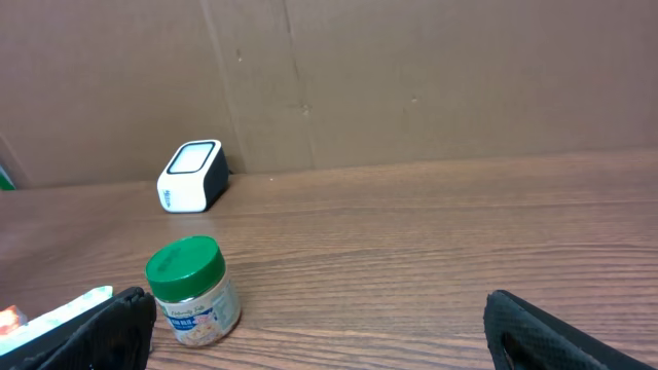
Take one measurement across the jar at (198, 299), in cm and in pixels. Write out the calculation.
Actual size ≈ 9.9 cm
Endpoints: (174, 243), (215, 339)
Size in the image = √((215 − 174)² + (339 − 243)²) = 104 px
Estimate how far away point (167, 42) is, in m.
0.606
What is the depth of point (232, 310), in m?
0.320
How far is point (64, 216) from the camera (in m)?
0.640
